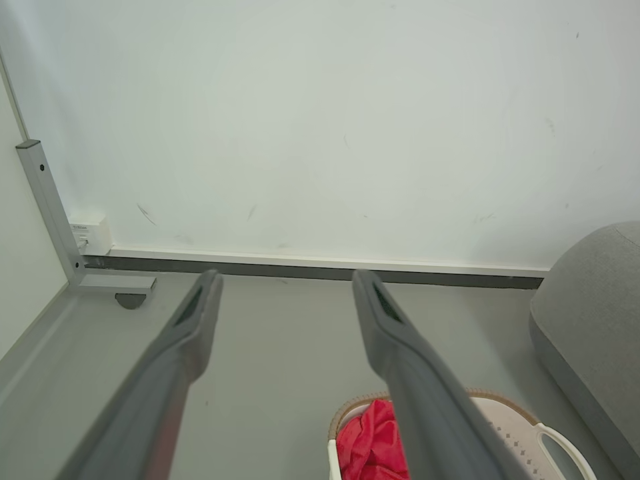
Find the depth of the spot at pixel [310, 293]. 33.7 inches.
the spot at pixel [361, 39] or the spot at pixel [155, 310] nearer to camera The spot at pixel [361, 39].
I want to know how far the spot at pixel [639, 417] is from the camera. 19.2 inches.
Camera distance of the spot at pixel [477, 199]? 32.5 inches.
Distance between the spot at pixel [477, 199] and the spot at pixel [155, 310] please 31.8 inches.
